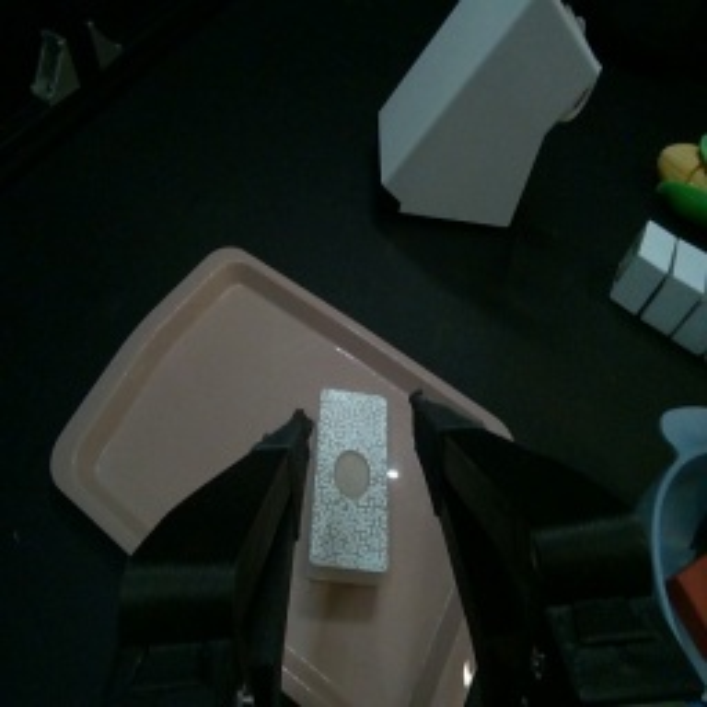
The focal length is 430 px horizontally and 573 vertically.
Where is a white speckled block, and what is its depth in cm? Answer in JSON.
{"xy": [354, 506], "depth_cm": 20.5}
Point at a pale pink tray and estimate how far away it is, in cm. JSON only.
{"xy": [197, 390], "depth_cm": 24.8}
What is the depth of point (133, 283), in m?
0.279
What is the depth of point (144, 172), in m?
0.325
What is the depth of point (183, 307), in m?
0.262
